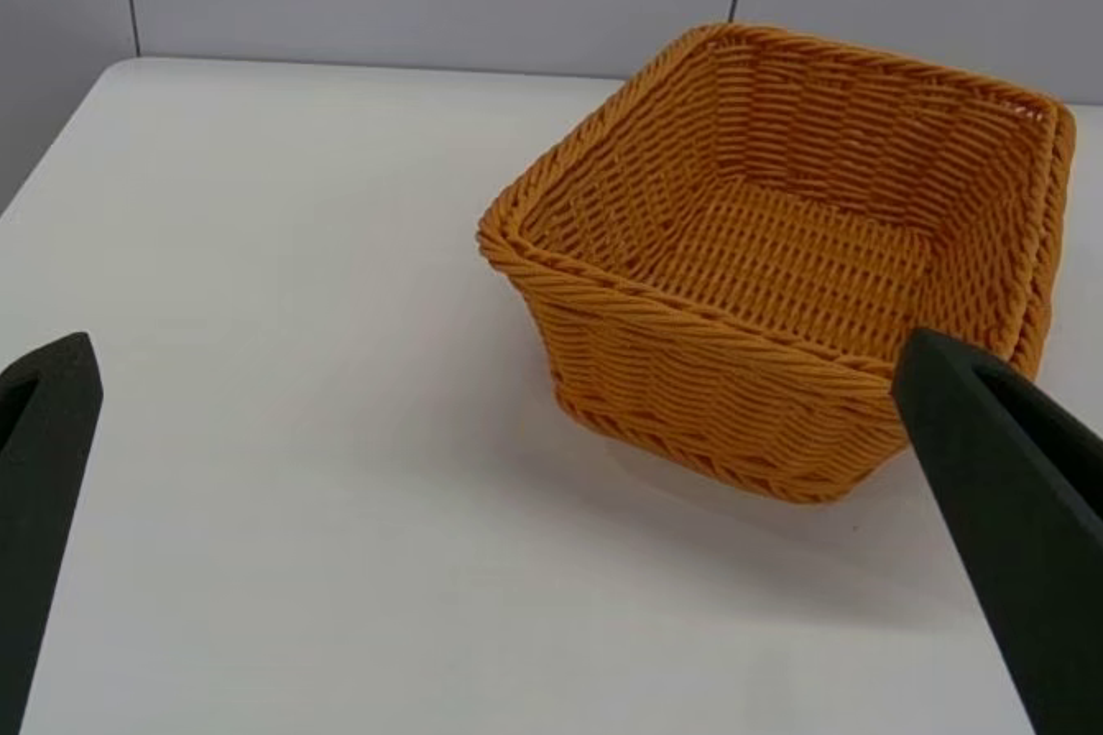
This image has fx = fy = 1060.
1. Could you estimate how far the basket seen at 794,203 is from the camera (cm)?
59.3 cm.
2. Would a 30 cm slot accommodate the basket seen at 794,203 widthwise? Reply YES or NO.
YES.
